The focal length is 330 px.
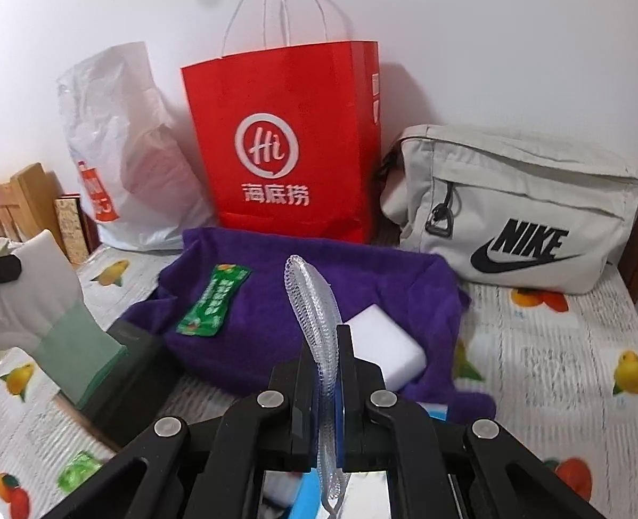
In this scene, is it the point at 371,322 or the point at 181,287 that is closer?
the point at 371,322

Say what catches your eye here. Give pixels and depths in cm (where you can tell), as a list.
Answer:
- red paper bag [287, 137]: 36.0 cm
- green sachet [212, 298]: 39.1 cm
- thin translucent mesh pouch [313, 308]
- grey Nike pouch [511, 207]: 31.1 cm
- fruit-print sheet [586, 341]: 27.9 cm
- white sponge block [385, 341]: 27.4 cm

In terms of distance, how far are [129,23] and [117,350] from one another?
58.3cm

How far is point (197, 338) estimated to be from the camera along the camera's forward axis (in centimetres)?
34.6

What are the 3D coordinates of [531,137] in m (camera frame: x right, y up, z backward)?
(0.271, 0.154, -0.333)

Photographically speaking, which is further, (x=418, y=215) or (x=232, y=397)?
(x=418, y=215)

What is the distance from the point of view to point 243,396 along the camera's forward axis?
280 millimetres

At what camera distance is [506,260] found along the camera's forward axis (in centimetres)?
33.5

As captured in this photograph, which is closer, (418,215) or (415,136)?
(415,136)

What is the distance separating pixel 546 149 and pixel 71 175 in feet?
3.46

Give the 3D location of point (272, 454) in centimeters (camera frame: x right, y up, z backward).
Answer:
(-1.1, -4.5, -6.6)

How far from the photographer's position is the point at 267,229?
0.46 m

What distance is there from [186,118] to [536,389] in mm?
645

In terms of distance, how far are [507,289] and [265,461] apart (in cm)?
39.1

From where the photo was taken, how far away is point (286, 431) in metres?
0.07

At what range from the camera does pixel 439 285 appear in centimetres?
33.5

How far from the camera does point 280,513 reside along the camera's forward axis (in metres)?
0.20

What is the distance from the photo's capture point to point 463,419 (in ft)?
0.74
